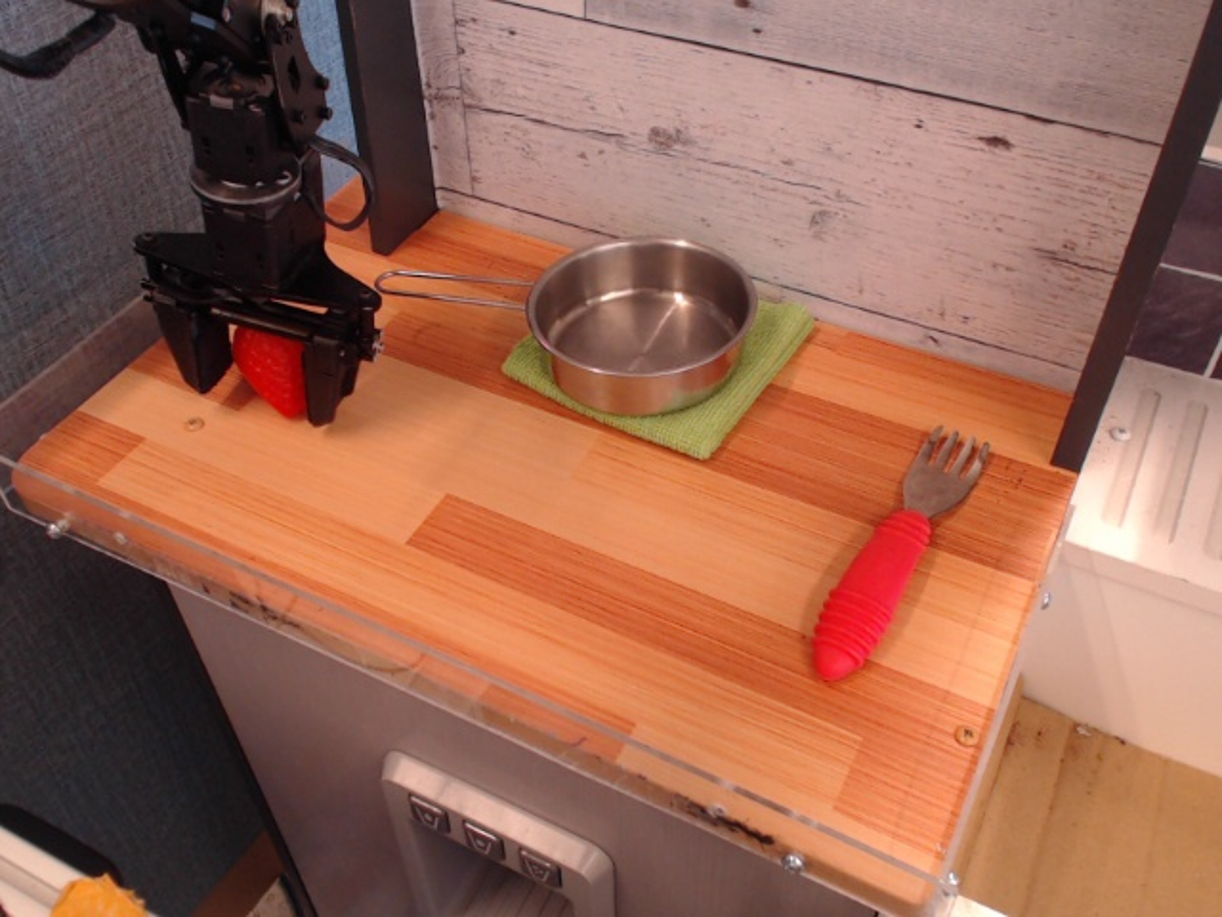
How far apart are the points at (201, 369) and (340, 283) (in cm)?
8.1
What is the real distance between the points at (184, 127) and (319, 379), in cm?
10.8
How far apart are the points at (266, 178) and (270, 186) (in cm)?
0.4
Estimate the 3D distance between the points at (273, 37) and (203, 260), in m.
0.114
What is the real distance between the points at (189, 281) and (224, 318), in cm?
1.9
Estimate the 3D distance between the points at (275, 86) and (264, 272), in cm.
7.8
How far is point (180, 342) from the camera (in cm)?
48.0
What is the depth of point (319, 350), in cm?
46.2
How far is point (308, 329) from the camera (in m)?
0.469
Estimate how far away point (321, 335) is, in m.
0.461
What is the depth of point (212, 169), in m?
0.418
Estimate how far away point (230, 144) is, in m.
0.410
